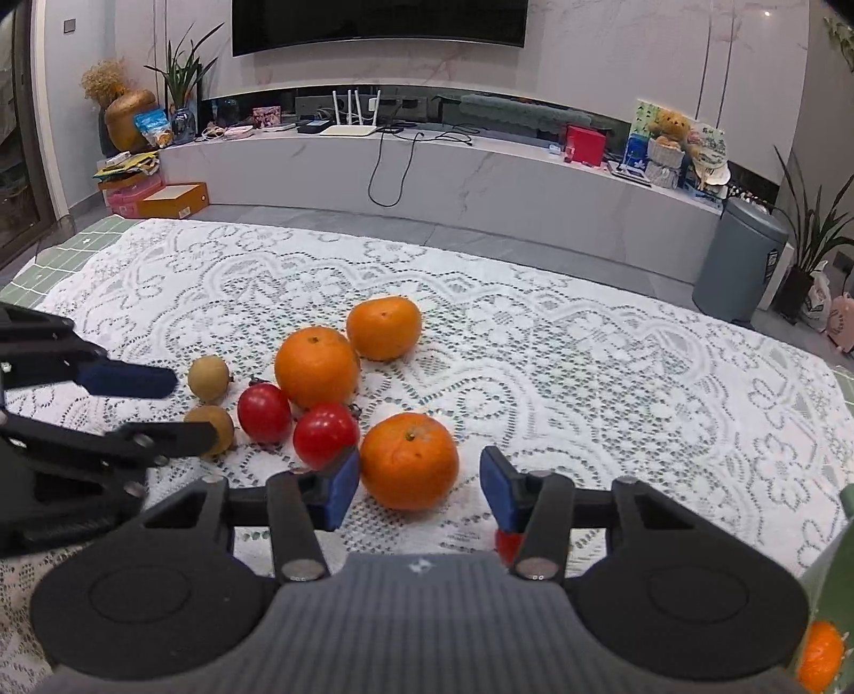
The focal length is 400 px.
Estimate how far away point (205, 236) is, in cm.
39.7
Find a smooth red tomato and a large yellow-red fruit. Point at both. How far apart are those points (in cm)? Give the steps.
Smooth red tomato: at (324, 430), depth ≈ 18.0 cm
Large yellow-red fruit: at (318, 367), depth ≈ 19.9 cm
Offset in the image plane ≈ 2.9 cm
Depth offset = 19.9 - 18.0 = 1.9 cm
Total distance = √(offset in the image plane² + depth offset²) = √(2.9² + 1.9²) = 3.5 cm
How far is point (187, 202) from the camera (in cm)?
148.3
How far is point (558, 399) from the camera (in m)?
0.236
